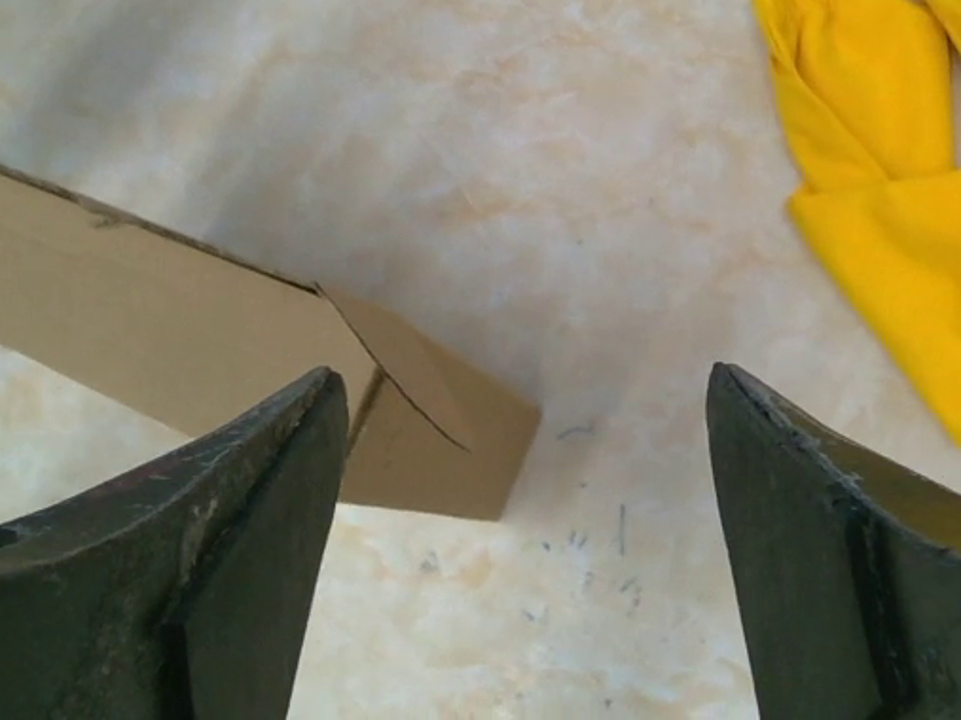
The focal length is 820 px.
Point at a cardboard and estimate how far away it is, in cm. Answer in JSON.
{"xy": [160, 321], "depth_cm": 28.9}
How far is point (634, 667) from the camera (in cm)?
38.4
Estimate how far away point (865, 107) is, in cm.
44.6
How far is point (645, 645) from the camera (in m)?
0.39
